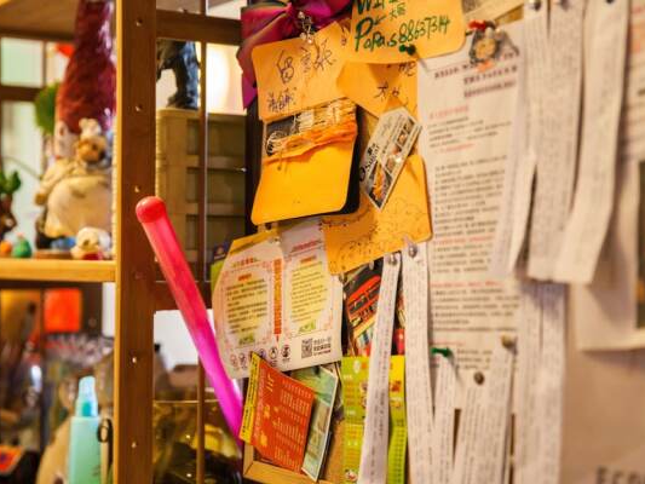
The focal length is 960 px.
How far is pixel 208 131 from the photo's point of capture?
1.19 metres

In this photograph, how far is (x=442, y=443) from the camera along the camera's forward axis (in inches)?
32.8

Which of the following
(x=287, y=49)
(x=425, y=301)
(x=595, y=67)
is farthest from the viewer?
(x=287, y=49)

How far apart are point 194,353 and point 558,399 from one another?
869 millimetres

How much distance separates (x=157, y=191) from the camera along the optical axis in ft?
3.82

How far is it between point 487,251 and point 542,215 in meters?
0.07

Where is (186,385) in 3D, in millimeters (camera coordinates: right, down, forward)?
(-194, 205, 1373)

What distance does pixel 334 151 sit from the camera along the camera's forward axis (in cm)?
96

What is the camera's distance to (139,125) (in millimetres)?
1090

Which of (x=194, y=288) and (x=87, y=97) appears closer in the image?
(x=194, y=288)

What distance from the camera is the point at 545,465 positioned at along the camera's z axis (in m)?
0.73

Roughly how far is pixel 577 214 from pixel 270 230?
429 mm

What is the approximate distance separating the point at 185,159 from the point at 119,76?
0.46 ft

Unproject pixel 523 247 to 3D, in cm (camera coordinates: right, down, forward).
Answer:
(16, 0, 75)

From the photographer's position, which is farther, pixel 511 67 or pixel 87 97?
pixel 87 97

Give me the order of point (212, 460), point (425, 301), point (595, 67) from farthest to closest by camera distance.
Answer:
point (212, 460) > point (425, 301) > point (595, 67)

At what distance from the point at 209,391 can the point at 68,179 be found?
37cm

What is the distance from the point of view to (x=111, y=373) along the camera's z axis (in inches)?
54.8

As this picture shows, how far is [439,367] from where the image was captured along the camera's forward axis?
840 millimetres

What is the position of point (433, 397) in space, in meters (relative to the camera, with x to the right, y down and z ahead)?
(0.10, 0.14, 0.84)

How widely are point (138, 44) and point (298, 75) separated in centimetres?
20

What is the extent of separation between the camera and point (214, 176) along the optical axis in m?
1.19

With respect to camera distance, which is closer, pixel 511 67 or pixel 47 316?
pixel 511 67
